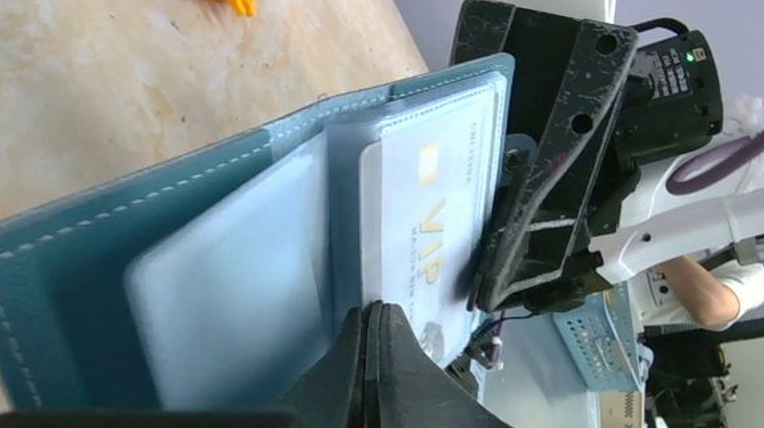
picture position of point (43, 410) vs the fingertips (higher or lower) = lower
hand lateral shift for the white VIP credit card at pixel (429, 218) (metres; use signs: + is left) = -0.014
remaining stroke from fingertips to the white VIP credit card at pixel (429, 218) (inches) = 0.9
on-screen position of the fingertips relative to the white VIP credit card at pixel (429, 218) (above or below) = below
